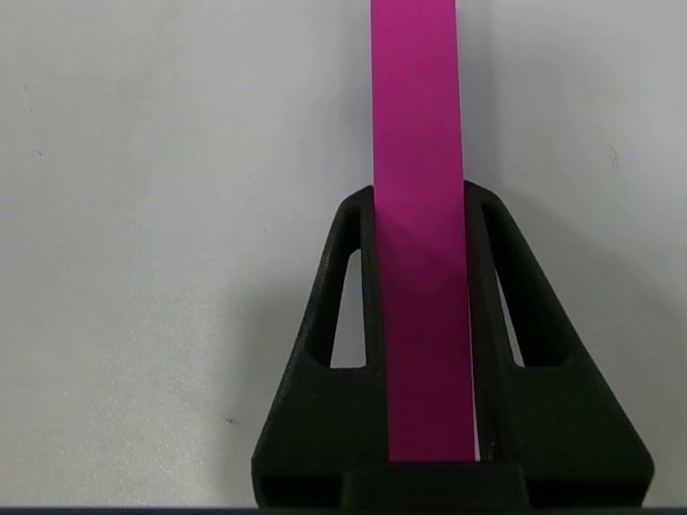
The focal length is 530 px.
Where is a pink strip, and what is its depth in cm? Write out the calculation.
Position in the image: (417, 146)
Edges: (375, 203), (463, 199)
Apparent span = sqrt((463 - 375)^2 + (203 - 199)^2) = 88 px
Real span ≈ 1.9 cm
Depth = focal length * real span / apparent span = 530 * 1.9 / 88 = 11.4 cm
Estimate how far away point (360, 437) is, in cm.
7.3
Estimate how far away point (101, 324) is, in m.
0.123
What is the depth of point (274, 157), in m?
0.128
